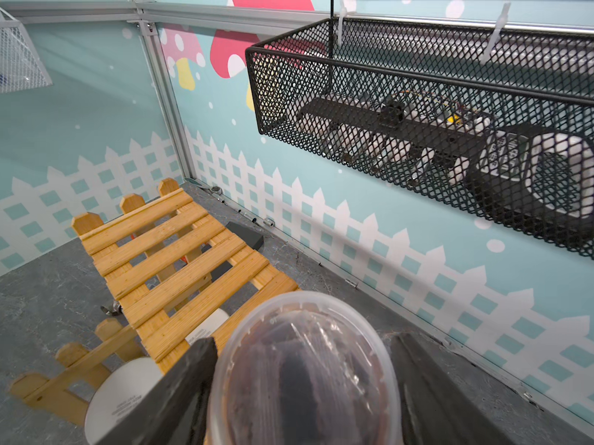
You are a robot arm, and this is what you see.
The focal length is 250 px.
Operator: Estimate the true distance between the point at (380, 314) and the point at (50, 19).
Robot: 82.1 cm
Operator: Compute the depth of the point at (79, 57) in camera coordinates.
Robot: 54.0 cm
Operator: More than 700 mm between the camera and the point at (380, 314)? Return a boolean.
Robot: false
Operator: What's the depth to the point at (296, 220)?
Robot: 62.0 cm
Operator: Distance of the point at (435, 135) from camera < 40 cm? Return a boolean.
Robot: true
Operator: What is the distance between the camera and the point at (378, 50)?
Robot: 29.9 cm
